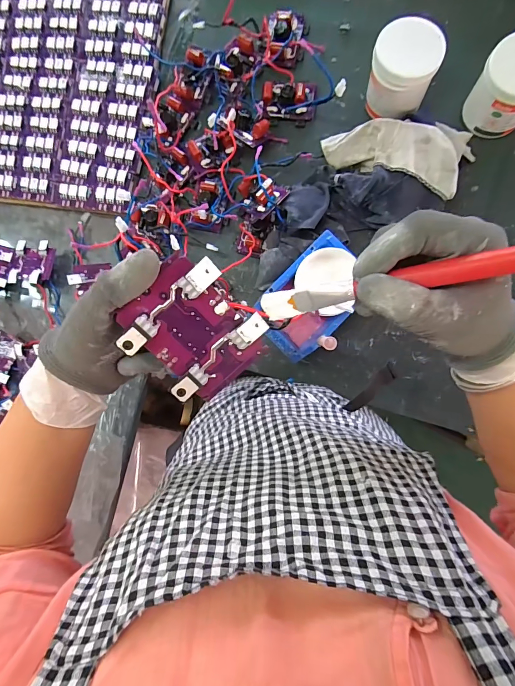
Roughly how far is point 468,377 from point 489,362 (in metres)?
0.032

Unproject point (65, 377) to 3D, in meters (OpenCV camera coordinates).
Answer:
(-0.142, 0.025, 0.257)

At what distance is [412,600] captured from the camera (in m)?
0.164

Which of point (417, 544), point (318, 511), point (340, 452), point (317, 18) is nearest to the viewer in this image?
point (417, 544)

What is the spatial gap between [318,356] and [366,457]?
347 millimetres

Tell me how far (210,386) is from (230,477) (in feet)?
0.232

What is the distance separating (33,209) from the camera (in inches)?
27.15

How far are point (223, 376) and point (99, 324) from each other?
94 mm

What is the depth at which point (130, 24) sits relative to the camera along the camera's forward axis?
65.5 cm

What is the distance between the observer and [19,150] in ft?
2.228

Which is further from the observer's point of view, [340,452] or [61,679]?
[340,452]

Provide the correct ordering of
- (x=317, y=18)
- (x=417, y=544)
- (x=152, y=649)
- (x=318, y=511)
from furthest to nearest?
(x=317, y=18), (x=318, y=511), (x=417, y=544), (x=152, y=649)

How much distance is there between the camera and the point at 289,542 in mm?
198

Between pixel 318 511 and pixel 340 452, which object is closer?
pixel 318 511

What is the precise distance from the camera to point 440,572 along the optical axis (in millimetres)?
177

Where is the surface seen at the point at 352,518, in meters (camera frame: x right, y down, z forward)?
(0.059, 0.108, 0.213)

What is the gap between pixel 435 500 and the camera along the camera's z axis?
0.762ft

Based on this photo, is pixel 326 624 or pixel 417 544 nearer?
pixel 326 624

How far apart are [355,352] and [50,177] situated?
0.659m

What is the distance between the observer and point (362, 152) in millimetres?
555

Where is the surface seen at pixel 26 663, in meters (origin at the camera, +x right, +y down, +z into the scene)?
(-0.116, 0.161, 0.175)

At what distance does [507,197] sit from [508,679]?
2.109 ft

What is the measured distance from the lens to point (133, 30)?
0.649 m
